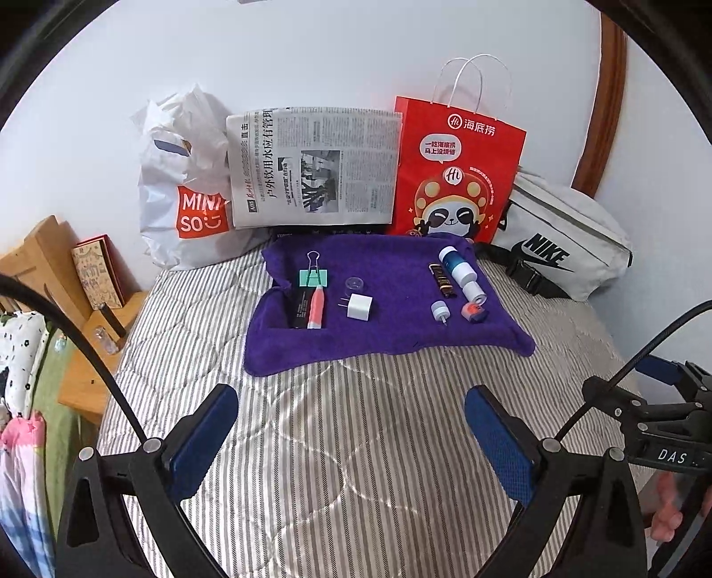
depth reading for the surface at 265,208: 35 cm
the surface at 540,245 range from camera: 43 cm
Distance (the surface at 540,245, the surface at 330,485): 53 cm
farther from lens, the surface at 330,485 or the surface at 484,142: the surface at 484,142
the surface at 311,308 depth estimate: 36 cm
